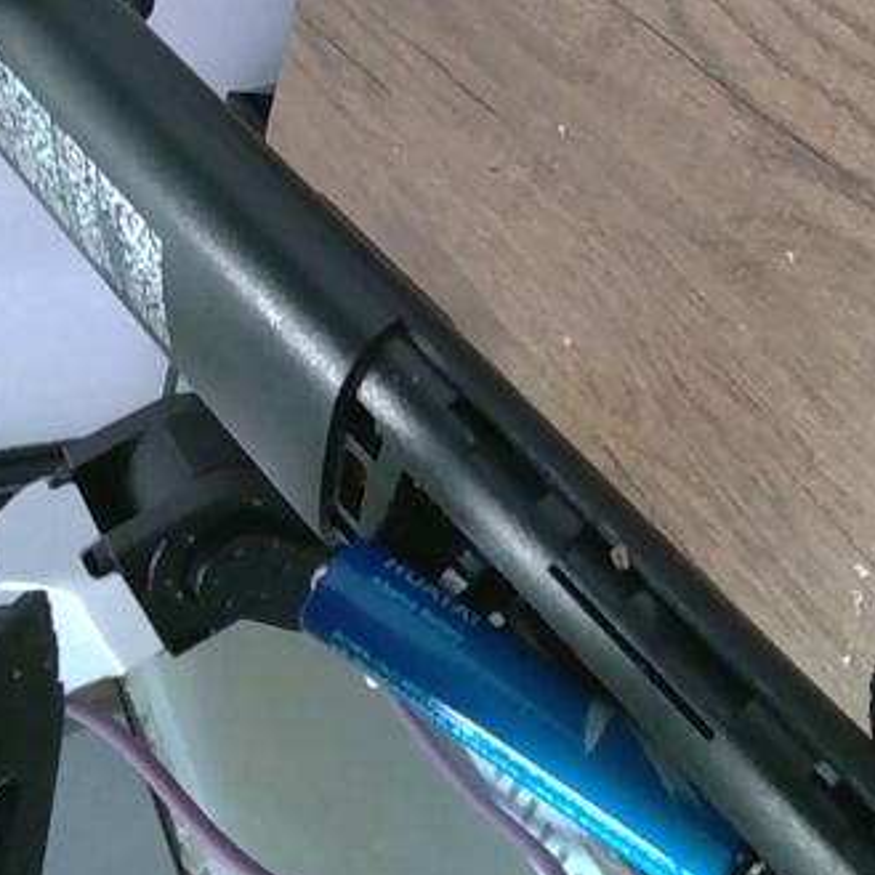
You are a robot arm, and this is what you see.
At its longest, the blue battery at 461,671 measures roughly 4 centimeters.
